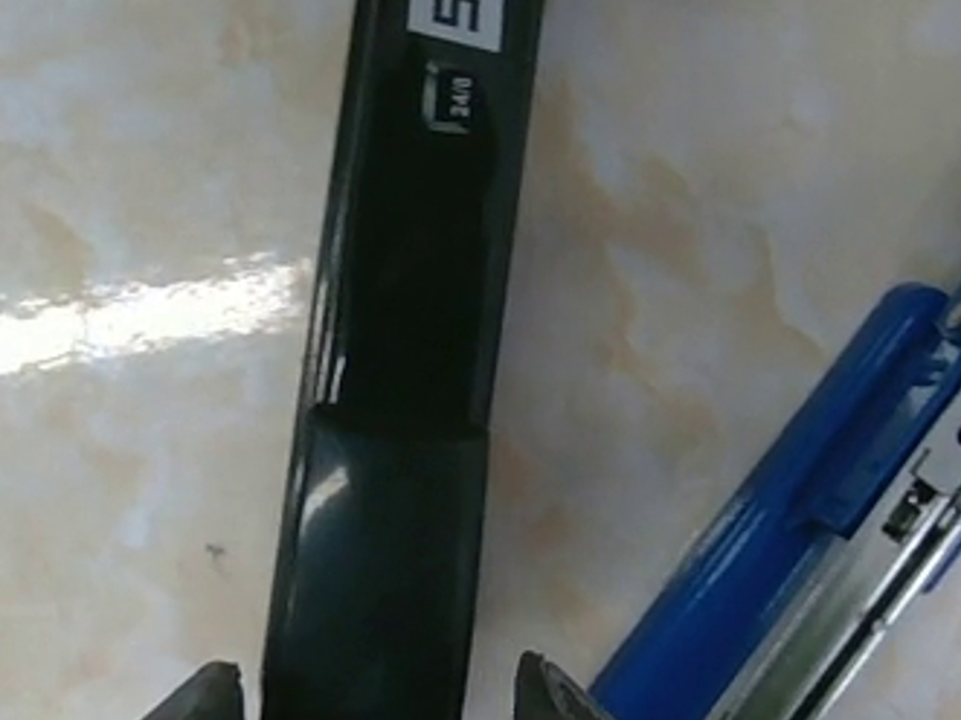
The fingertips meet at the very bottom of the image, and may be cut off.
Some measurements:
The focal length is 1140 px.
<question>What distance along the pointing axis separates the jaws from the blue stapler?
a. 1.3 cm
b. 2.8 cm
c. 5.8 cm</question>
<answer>c</answer>
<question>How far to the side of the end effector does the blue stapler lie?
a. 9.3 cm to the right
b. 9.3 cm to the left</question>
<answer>a</answer>
